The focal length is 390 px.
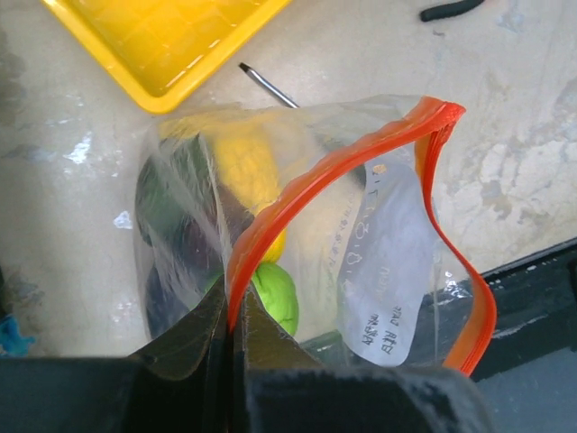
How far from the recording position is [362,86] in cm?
37.2

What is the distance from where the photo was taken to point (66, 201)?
1.066 feet

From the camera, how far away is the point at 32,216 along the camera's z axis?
320 mm

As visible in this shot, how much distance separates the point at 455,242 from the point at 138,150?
0.34 metres

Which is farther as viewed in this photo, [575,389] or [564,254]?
[575,389]

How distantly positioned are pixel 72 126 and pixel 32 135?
0.03 metres

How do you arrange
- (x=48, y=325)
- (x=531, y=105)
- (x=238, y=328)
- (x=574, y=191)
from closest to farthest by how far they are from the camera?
(x=238, y=328) → (x=48, y=325) → (x=531, y=105) → (x=574, y=191)

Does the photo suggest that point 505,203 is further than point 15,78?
Yes

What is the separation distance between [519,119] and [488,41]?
87mm

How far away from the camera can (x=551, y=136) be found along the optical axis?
1.418ft

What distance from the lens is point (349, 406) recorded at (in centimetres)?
3.1

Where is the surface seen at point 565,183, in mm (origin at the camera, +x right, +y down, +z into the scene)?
(302, -36, 448)

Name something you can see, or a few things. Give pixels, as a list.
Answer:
- zip-top bag [384, 253]

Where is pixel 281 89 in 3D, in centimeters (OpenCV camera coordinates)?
(-0.7, -11.5, 35.4)

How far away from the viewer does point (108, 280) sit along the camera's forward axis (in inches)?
13.64

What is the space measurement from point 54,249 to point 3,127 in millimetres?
111

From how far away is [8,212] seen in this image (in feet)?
1.03

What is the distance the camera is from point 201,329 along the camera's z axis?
0.09 m
